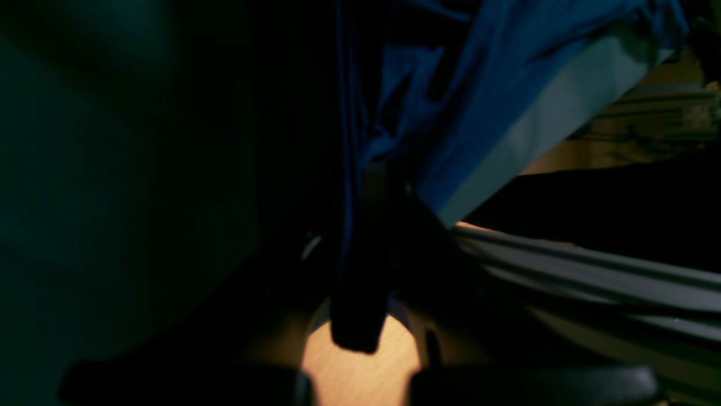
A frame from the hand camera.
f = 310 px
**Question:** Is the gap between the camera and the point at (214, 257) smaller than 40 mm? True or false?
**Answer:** false

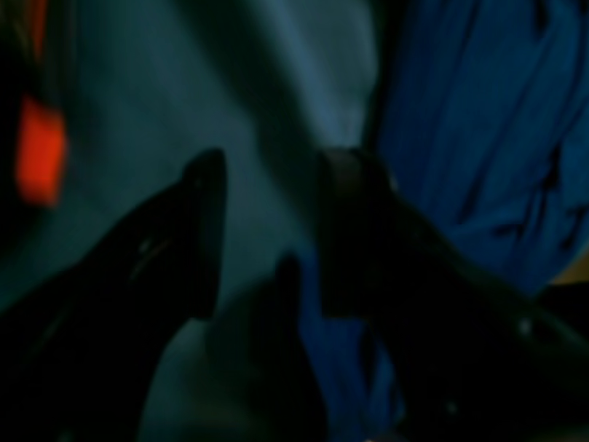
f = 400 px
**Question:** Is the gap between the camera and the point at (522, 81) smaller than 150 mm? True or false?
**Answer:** false

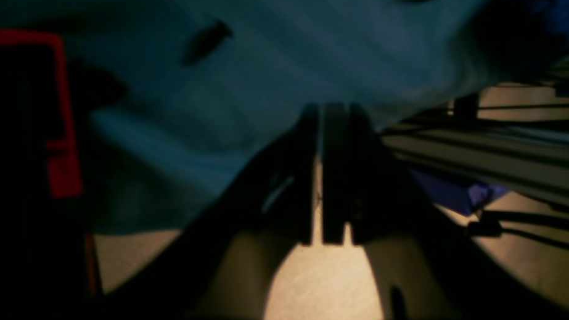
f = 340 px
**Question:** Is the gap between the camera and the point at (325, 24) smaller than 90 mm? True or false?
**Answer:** false

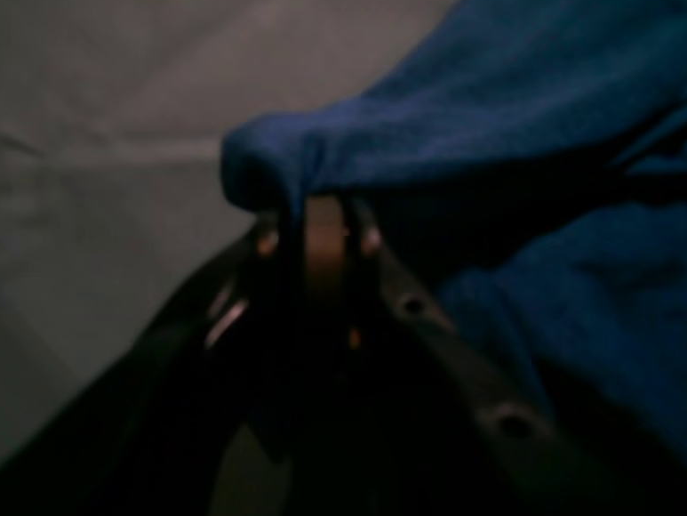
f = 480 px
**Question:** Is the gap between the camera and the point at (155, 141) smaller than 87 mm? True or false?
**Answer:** false

